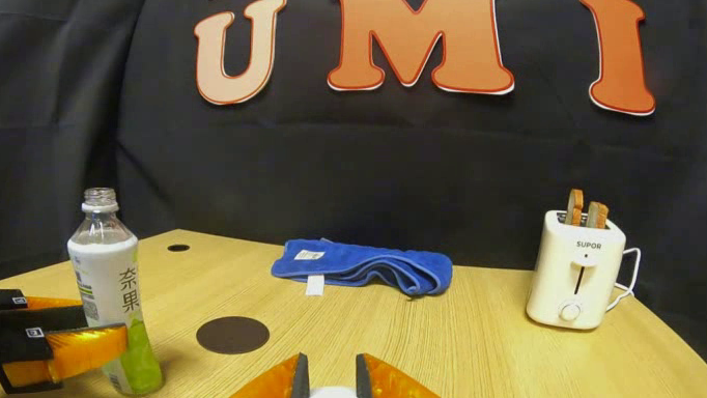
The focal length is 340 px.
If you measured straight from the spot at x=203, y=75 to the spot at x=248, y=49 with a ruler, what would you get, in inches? 5.7 in
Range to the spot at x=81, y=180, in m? 0.701 m
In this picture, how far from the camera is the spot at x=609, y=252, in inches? 11.2 in
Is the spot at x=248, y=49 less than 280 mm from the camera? Nope
